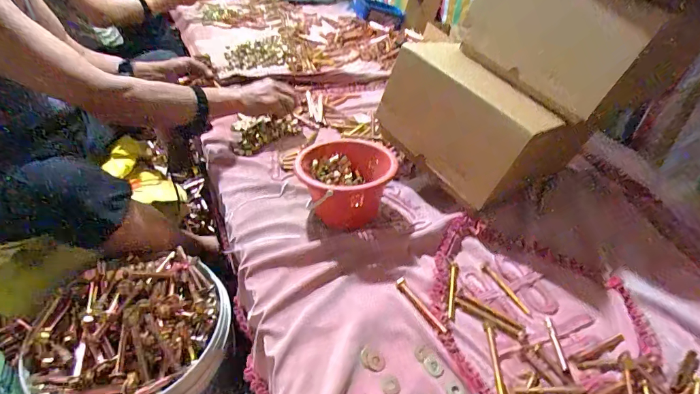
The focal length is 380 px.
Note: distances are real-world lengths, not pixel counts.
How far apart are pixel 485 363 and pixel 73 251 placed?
2.808 feet

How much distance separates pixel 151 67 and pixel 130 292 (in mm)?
617

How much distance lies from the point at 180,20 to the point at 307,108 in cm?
89.0

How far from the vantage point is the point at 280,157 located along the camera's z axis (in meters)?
0.819

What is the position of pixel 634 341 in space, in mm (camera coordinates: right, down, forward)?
(421, 214, 559)

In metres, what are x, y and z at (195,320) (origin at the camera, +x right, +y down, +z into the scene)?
(-0.257, 0.206, 0.630)

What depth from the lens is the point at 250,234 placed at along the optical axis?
2.183ft

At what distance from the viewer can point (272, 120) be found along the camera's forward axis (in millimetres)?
908

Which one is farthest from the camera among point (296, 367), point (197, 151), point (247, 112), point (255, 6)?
point (255, 6)

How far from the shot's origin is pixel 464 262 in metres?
0.646

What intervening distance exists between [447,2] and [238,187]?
1.219 meters

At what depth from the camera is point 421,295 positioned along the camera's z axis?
22.99 inches

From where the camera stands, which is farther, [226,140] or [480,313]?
[226,140]

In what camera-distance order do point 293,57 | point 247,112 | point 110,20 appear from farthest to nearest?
1. point 110,20
2. point 293,57
3. point 247,112

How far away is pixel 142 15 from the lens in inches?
52.80

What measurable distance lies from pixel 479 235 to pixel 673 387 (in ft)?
1.059

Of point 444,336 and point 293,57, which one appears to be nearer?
point 444,336

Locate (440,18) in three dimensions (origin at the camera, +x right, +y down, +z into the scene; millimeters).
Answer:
(371, -736, 1557)

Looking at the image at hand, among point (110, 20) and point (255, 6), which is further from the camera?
point (255, 6)

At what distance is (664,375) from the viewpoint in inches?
20.63

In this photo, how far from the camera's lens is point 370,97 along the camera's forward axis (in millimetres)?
1074

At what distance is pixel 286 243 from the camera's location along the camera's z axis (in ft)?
2.113

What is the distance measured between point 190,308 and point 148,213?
0.285m
